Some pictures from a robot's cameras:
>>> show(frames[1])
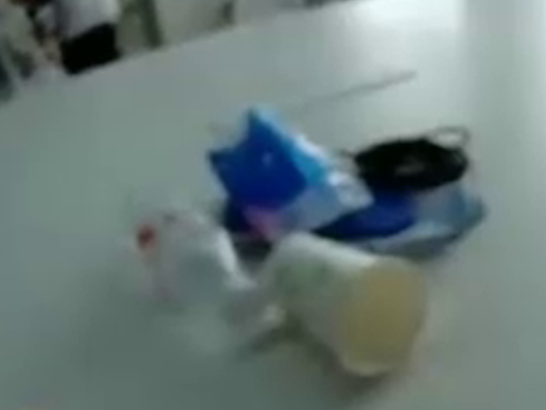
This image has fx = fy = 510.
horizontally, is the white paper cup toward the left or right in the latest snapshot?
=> right
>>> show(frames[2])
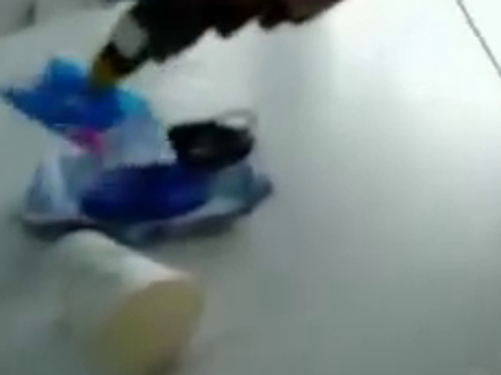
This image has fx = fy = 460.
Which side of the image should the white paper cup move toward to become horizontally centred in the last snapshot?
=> right
